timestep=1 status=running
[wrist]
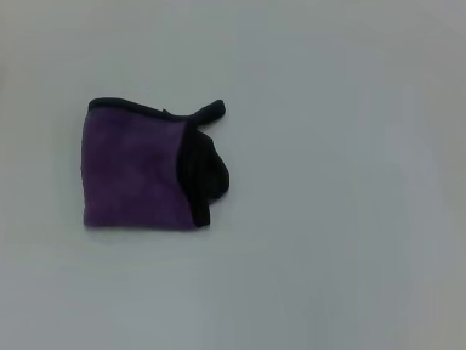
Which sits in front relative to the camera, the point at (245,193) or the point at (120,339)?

Going with the point at (120,339).

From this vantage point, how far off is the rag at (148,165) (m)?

Its depth is about 0.568m.

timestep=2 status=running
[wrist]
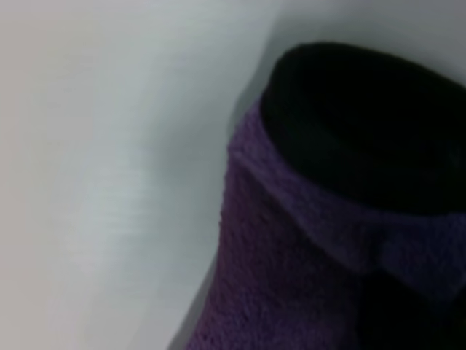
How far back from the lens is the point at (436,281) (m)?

That's 0.116m.

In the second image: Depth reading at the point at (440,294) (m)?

It's 0.113m away.

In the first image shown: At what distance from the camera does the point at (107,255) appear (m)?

The point at (107,255) sits about 0.536m away.

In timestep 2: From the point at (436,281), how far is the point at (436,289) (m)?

Roughly 0.002m.

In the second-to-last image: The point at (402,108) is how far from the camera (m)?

That's 0.646m.

